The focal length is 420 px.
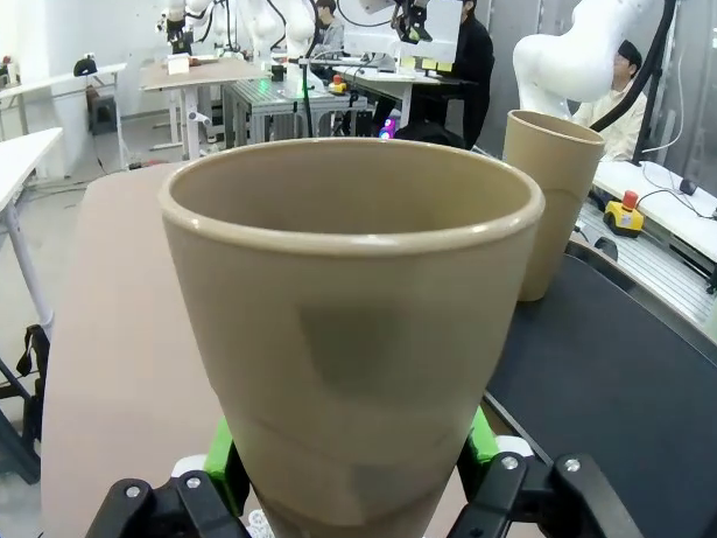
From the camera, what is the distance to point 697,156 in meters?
2.002

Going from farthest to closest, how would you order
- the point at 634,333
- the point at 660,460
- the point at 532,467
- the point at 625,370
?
the point at 634,333, the point at 625,370, the point at 660,460, the point at 532,467

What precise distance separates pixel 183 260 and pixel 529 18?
3.783 metres

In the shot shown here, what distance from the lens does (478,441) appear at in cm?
10.3

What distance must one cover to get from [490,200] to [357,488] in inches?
2.70

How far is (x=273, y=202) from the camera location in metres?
0.105

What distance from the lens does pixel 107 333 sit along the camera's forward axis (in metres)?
0.293

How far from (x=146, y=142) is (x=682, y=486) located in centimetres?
423.0

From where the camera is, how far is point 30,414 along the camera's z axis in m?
0.974

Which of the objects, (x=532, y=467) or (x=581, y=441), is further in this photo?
(x=581, y=441)

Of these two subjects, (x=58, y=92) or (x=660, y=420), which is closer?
(x=660, y=420)

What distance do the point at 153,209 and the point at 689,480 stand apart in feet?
1.963

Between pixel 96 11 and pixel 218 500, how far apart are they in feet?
16.256

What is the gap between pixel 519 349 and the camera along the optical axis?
1.027 feet

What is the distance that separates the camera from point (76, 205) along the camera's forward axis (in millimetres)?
2448

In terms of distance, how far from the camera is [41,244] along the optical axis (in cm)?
202.0

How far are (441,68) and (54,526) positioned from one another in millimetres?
2393

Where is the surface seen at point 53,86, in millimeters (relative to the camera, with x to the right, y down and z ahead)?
(-2366, -1412, 2444)

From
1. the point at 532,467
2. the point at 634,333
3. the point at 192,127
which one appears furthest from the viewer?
the point at 192,127

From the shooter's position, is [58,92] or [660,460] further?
[58,92]

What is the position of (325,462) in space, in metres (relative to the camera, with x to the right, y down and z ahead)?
(-0.006, 0.036, 0.072)

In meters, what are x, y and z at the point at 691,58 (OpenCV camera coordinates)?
(2.090, -1.314, 1.798)

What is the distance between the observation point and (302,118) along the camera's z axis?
198.7cm
